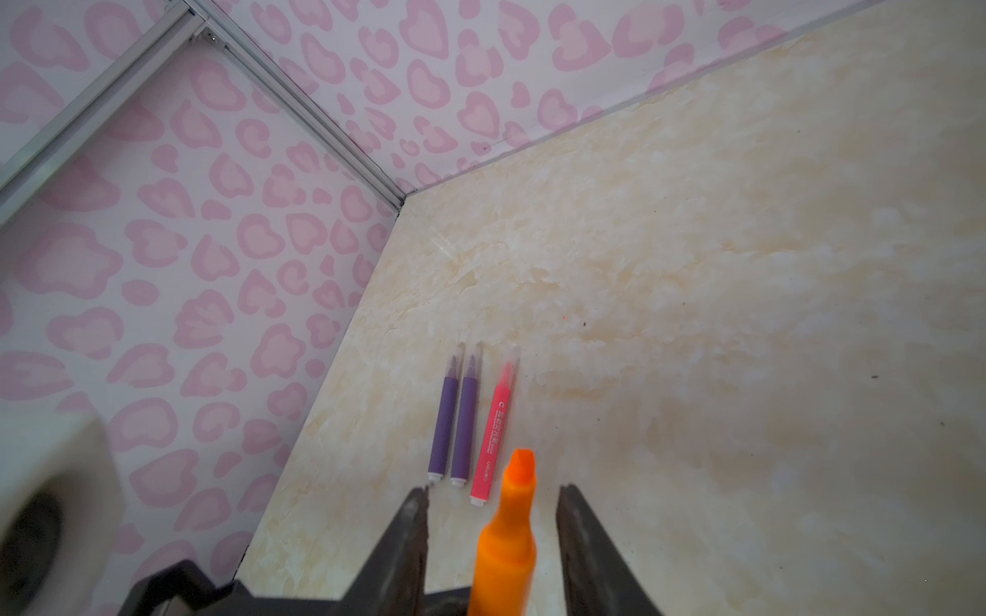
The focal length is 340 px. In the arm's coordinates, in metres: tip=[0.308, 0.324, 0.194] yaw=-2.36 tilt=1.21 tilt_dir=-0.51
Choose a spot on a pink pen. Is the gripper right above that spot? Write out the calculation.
Pink pen: at (493, 426)
Where the gripper would land: (666, 550)
Gap right in the image ≈ -0.120 m
Gap up in the image ≈ 0.095 m
Image right, in the arm's axes = (cos(yaw), sin(yaw)) = (cos(-2.36), sin(-2.36)) = (-0.710, -0.704)
Image up, in the arm's axes = (-sin(yaw), cos(yaw)) = (0.704, -0.710)
Move = gap right · image right + gap up · image up = -0.120 · (-0.710, -0.704) + 0.095 · (0.704, -0.710) = (0.152, 0.017) m
Target = tip + move = (0.308, 0.324) + (0.152, 0.017) = (0.460, 0.341) m
Distance to move = √(0.152² + 0.017²) = 0.153 m
Lined up (within 0.02 m)? 0.153 ≥ 0.02, so no
